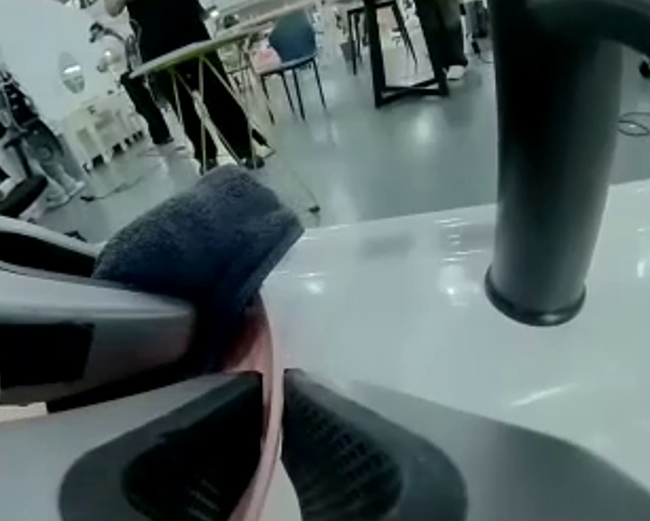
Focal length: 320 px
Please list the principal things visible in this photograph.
Gripper, dark cloth, pinkish rim, black post, tables, chair, people
How much distance lies between the cloth at column 202, row 236 and the point at column 411, row 26, point to point, in inches? Answer in a sentence.
I get 145.1 inches.
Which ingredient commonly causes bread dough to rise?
Yeast
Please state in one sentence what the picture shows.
The picture shows a gripper at the pinkish rim of an object with a dark cloth on it, above a glossy white surface in a room with people and furniture.
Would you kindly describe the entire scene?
In the foreground, gripper fingers close around the pinkish rim of an object, with a dark grey cloth draped beside them. A thick black post stands on a glossy white surface to the right. Behind this is a room with a grey floor, where people, tables and a blue chair can be seen.
